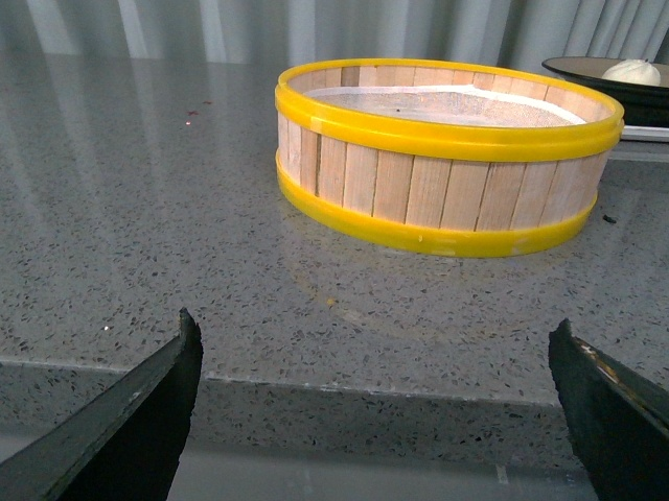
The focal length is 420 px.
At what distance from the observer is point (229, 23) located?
2.293ft

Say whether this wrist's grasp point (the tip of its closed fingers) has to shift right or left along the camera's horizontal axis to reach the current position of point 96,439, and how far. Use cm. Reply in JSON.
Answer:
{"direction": "left", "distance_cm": 4.6}

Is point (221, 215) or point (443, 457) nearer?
point (443, 457)

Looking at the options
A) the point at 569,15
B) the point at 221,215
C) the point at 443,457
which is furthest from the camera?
the point at 569,15

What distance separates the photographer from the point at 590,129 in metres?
0.203

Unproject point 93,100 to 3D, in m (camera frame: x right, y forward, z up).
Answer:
(-0.277, 0.475, 0.180)

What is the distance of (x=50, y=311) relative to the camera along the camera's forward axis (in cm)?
17.2

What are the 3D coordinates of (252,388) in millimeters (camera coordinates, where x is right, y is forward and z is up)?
(-29, 148, -47)

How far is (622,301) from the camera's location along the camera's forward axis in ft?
0.636

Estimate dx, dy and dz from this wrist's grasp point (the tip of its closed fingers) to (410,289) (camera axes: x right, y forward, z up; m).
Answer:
(0.027, 0.093, 0.006)

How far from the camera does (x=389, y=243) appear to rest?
0.224m

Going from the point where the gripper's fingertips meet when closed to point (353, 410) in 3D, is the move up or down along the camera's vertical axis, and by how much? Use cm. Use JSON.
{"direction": "down", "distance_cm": 3.4}

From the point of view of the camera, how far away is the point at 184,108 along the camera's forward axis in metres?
0.465

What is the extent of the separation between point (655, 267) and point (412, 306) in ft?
0.467

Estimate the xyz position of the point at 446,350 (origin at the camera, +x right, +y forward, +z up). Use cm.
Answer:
(4.4, 16.3, -3.7)

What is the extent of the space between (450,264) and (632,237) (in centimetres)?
12.6

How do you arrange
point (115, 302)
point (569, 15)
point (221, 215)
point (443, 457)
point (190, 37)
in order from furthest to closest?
point (190, 37) → point (569, 15) → point (221, 215) → point (115, 302) → point (443, 457)

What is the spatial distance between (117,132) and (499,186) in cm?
34.2

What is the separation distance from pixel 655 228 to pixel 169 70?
2.228 ft

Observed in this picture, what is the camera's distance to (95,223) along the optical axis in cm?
23.5

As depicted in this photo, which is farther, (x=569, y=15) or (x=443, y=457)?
(x=569, y=15)

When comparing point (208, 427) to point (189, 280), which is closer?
point (208, 427)

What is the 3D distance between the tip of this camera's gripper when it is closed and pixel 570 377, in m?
0.045

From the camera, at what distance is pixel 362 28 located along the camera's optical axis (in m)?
0.711

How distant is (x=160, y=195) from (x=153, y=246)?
2.55 inches

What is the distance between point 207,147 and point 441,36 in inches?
21.84

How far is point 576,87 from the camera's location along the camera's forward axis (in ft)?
0.982
